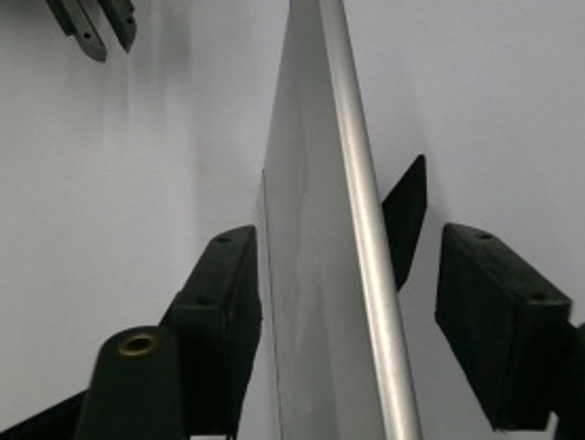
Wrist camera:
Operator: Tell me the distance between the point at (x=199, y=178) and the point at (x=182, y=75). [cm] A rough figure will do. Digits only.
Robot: 8
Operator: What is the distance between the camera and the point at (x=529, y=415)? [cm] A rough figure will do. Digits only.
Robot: 7
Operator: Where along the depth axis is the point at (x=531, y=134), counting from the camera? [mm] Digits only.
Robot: 266
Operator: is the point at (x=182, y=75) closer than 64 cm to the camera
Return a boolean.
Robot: True
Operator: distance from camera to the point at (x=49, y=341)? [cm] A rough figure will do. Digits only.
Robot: 24
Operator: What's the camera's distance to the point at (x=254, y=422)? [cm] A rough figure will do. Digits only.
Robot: 21
